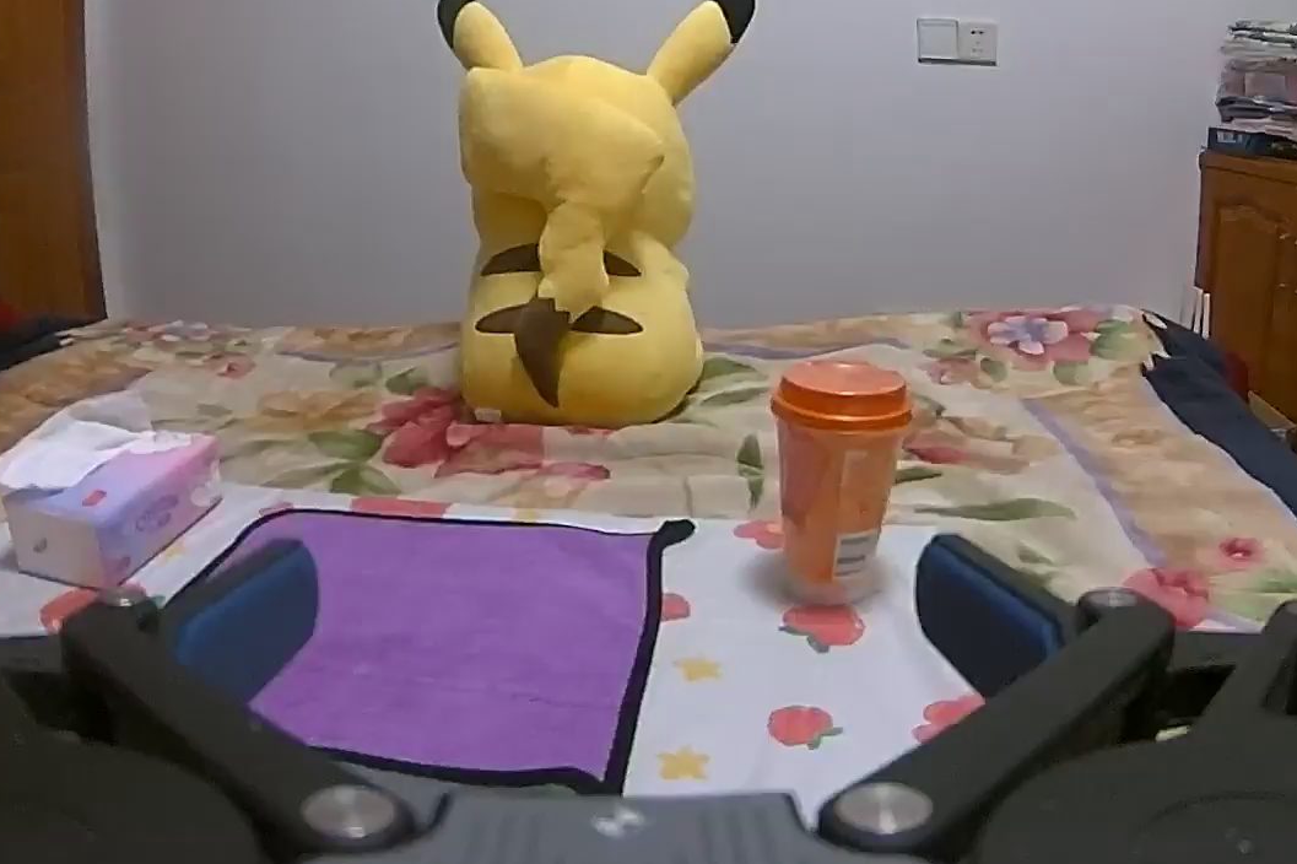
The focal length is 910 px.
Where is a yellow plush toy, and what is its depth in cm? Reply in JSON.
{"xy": [572, 149], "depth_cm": 80.1}
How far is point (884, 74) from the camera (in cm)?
175.2
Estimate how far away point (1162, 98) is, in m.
1.679
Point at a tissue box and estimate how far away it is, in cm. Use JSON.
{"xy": [88, 532], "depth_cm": 49.3}
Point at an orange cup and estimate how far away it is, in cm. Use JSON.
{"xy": [846, 415], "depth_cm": 48.8}
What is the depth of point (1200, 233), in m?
1.731
